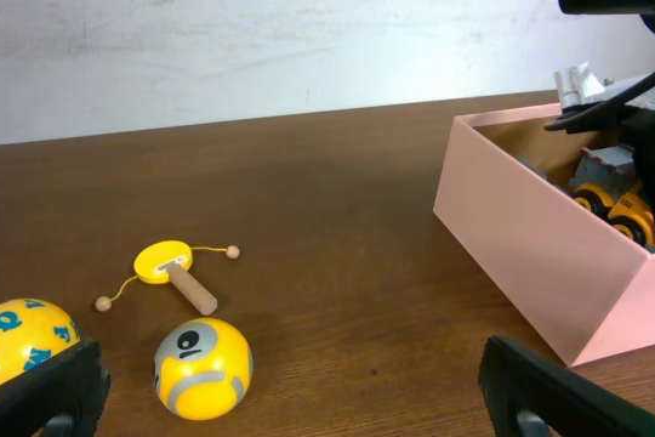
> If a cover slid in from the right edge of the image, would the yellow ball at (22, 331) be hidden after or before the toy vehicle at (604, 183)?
after
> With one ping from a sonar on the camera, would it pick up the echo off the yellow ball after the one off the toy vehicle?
no
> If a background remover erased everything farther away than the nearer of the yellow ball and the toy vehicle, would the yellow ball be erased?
no
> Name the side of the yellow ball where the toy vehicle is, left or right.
right
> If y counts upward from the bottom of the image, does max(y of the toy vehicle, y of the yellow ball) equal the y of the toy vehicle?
yes
